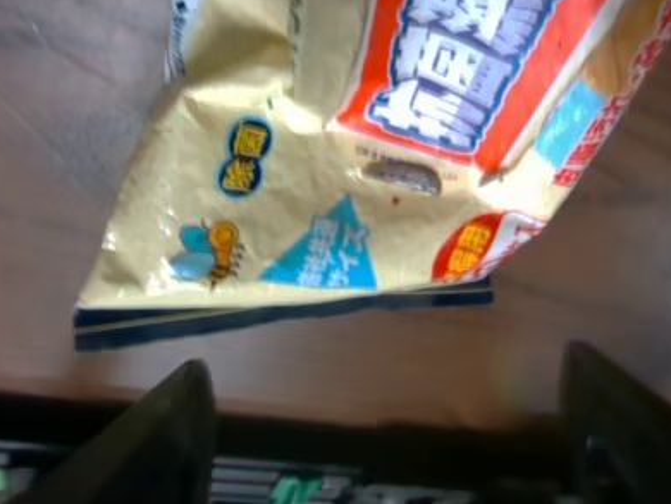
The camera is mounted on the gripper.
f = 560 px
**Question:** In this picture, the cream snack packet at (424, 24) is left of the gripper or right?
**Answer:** right

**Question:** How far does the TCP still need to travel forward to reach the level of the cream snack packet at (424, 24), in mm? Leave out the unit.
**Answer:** 43

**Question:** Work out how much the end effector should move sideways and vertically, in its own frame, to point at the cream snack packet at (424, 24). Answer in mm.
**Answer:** right: 10; up: 55

